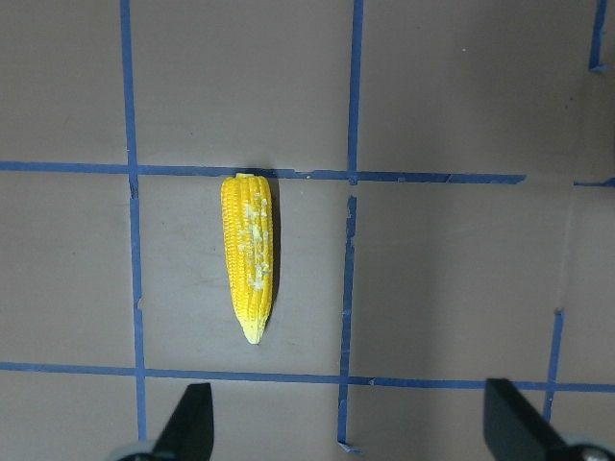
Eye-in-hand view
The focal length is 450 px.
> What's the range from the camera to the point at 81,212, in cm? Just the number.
49.7
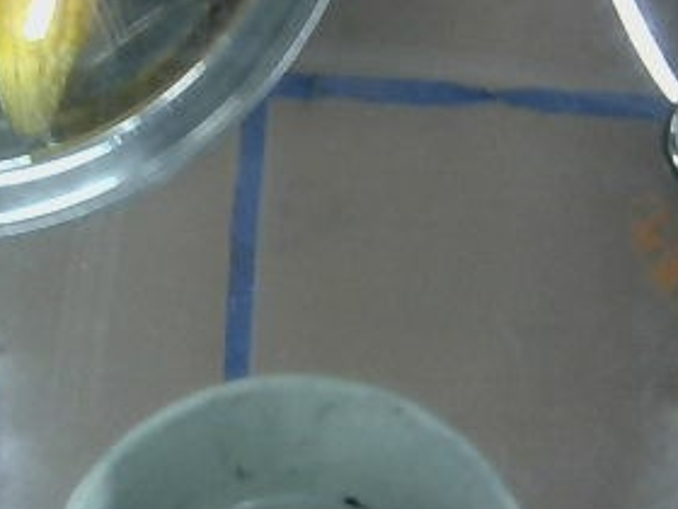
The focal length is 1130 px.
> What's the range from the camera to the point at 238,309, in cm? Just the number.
44.4
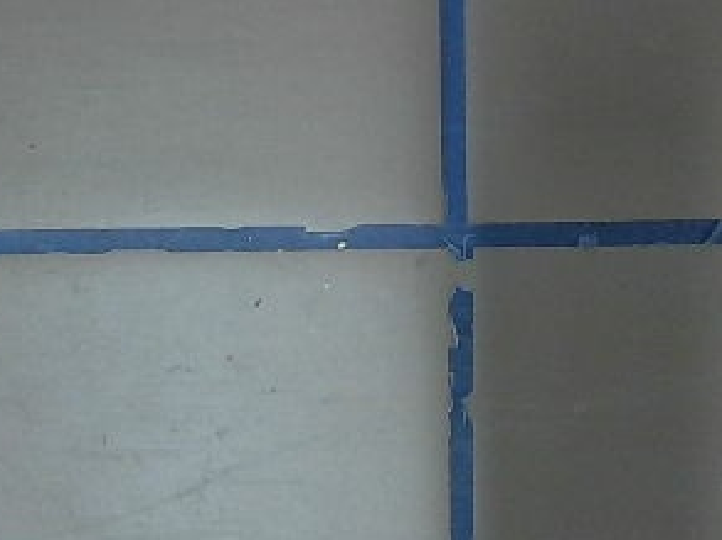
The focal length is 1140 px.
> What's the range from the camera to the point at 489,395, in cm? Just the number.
48.0
